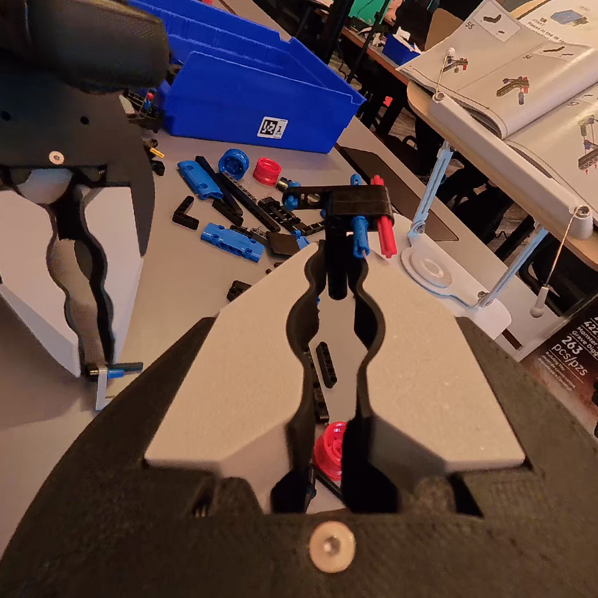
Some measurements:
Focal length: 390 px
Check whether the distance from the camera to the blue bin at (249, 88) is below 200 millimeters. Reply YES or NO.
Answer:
NO.
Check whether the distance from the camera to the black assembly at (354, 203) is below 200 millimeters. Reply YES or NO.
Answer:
YES.
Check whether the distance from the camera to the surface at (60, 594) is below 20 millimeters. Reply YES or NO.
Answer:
NO.
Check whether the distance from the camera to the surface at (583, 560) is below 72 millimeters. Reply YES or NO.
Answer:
YES.
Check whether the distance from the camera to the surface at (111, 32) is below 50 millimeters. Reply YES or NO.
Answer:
NO.
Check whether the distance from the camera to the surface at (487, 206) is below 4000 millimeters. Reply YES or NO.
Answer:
YES.
